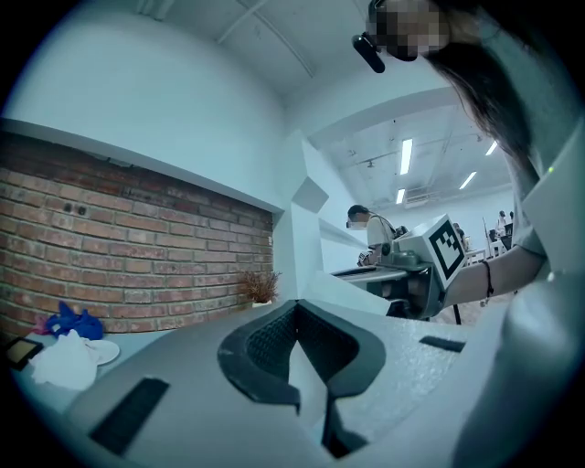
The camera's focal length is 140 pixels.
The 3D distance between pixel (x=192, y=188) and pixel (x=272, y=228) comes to 0.616 m.
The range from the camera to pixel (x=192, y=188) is 0.606 m.
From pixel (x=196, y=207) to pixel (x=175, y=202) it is 0.105 m.
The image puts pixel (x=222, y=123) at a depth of 0.648 m.
